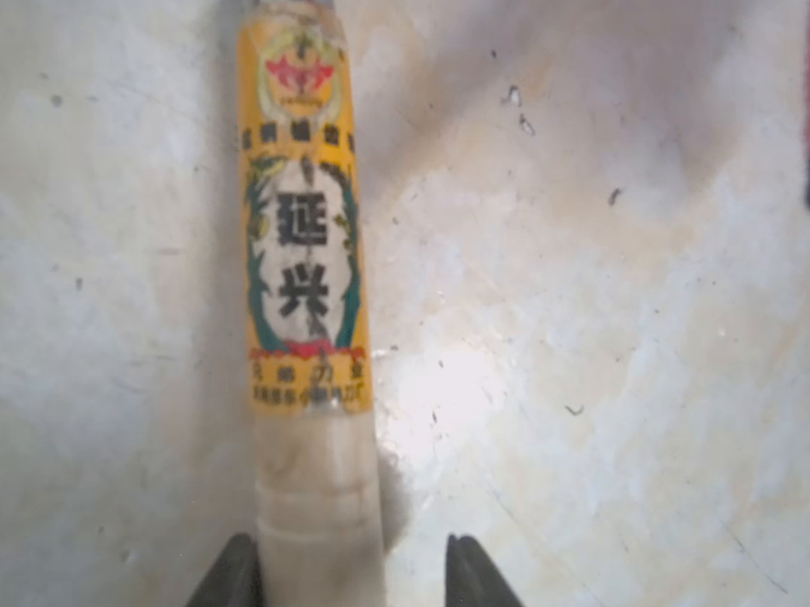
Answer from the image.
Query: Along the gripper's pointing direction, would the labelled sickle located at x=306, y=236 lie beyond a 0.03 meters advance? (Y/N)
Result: N
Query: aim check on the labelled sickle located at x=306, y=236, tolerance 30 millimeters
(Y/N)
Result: N
